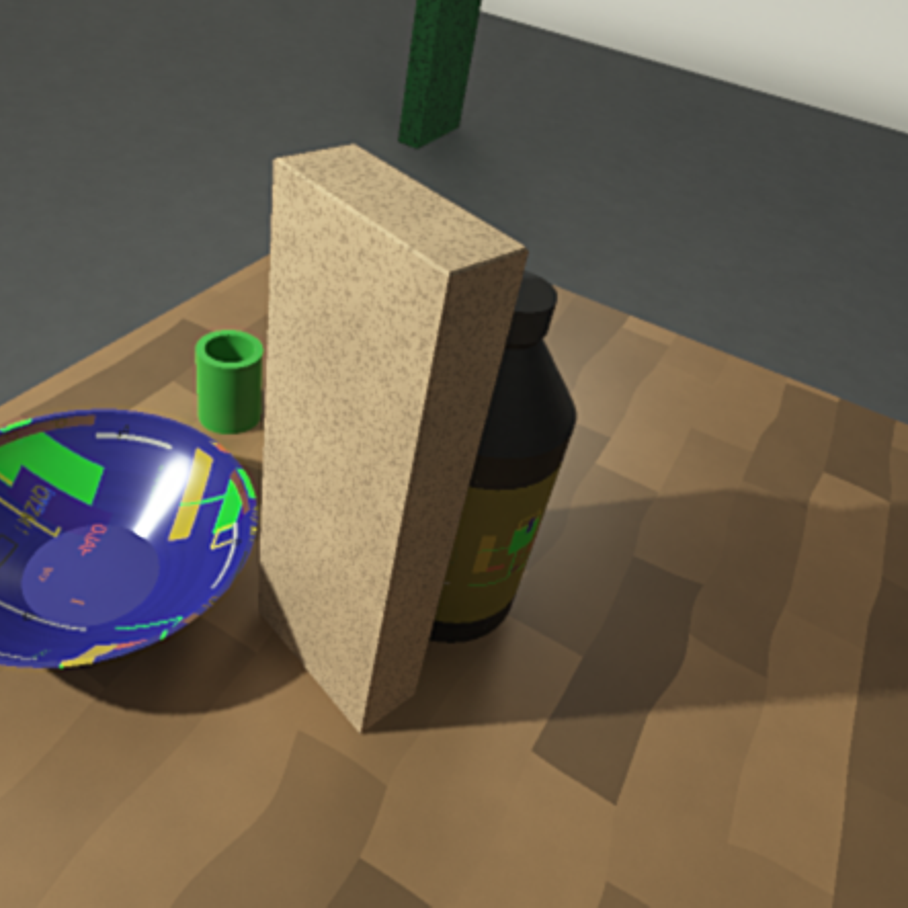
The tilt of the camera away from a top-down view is 49°.
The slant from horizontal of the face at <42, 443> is 46°.
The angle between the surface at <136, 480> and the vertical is 52°.
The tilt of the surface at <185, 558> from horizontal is 36°.
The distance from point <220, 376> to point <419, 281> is 24 cm.
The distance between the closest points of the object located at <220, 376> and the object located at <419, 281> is 11 cm.
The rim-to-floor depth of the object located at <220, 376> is 4 cm.
